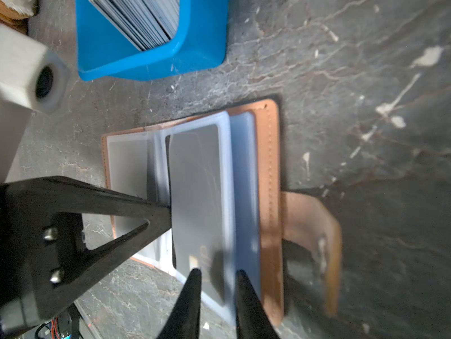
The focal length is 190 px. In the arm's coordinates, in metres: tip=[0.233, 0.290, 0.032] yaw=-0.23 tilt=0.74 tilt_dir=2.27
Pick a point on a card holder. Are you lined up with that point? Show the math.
Card holder: at (269, 176)
Where the gripper would land if lowered vertically: (220, 274)
Error right in the image: about 0.022 m
Error up in the image: about 0.047 m
Image right, in the arm's axes = (cos(yaw), sin(yaw)) = (cos(-0.23), sin(-0.23)) = (0.974, -0.228)
Image up, in the arm's axes = (-sin(yaw), cos(yaw)) = (0.228, 0.974)
Move = error right * image right + error up * image up = 0.022 * (0.974, -0.228) + 0.047 * (0.228, 0.974) = (0.032, 0.041) m
New position = tip + move = (0.233, 0.290) + (0.032, 0.041) = (0.265, 0.331) m
Length of the move = sqrt(0.032^2 + 0.041^2) = 0.052 m
Lined up (within 0.02 m)? 0.052 >= 0.02, so no
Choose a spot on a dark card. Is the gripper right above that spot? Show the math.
Dark card: at (196, 191)
Where the gripper would land if lowered vertically: (220, 274)
Error right in the image: about -0.018 m
Error up in the image: about 0.038 m
Image right, in the arm's axes = (cos(yaw), sin(yaw)) = (cos(-0.23), sin(-0.23)) = (0.974, -0.228)
Image up, in the arm's axes = (-sin(yaw), cos(yaw)) = (0.228, 0.974)
Move = error right * image right + error up * image up = -0.018 * (0.974, -0.228) + 0.038 * (0.228, 0.974) = (-0.009, 0.041) m
New position = tip + move = (0.233, 0.290) + (-0.009, 0.041) = (0.224, 0.331) m
Length of the move = sqrt((-0.009)^2 + 0.041^2) = 0.042 m
Lined up (within 0.02 m)? 0.042 >= 0.02, so no
